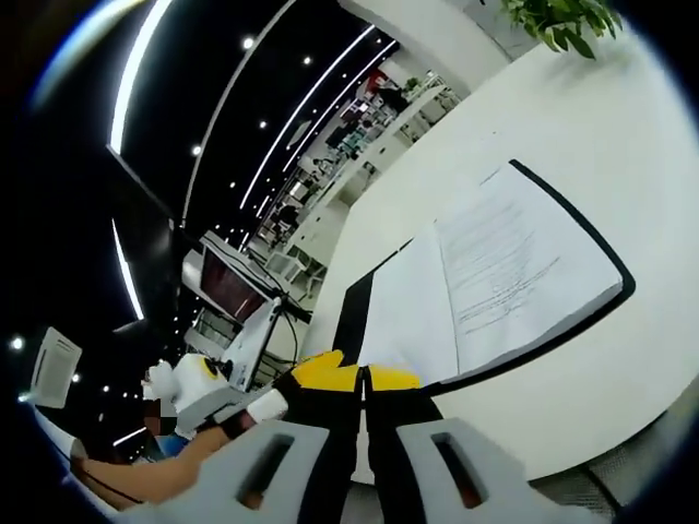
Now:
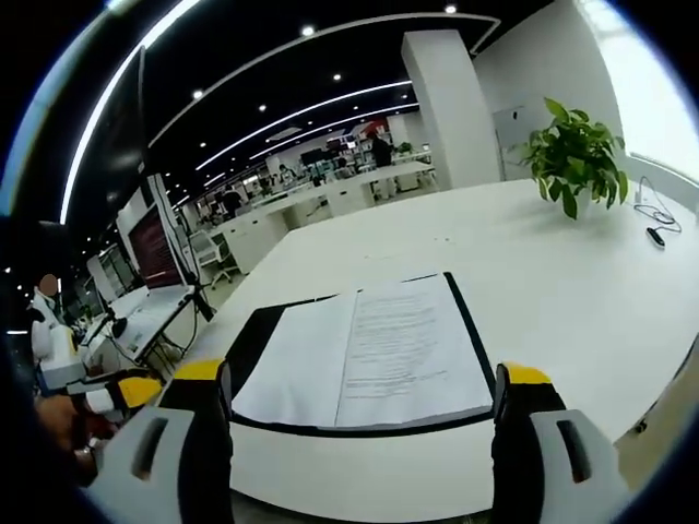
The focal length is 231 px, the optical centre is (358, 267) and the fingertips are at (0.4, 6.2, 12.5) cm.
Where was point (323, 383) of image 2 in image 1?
[434, 330]
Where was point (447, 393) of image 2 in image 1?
[571, 283]
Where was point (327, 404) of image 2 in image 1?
[444, 352]
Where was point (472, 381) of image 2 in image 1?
[590, 257]
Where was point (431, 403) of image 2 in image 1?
[558, 303]
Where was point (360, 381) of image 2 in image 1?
[471, 310]
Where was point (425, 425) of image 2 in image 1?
[559, 334]
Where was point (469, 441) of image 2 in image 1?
[612, 336]
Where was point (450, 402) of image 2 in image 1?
[579, 293]
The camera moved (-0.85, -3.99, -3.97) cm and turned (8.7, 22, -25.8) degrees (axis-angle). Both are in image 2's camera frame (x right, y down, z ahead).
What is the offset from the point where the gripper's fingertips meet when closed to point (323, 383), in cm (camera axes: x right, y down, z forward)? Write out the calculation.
In image 1: (434, 330)
Lens distortion: too large to triangulate
Depth: about 29.9 cm
Right of the camera: about -5.0 cm
Down from the camera: about 16.6 cm
Offset = (right, down, depth) - fingertips = (-5.0, 16.6, 29.9) - (0.4, 6.2, 12.5) = (-5.4, 10.4, 17.4) cm
Would closing now pinch that exact spot? no
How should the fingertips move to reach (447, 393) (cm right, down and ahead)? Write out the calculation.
In image 1: (571, 283)
Lens distortion: too large to triangulate
Depth: about 22.7 cm
Right of the camera: about 10.3 cm
Down from the camera: about 14.7 cm
Offset = (right, down, depth) - fingertips = (10.3, 14.7, 22.7) - (0.4, 6.2, 12.5) = (9.9, 8.5, 10.2) cm
Would closing now pinch that exact spot? no
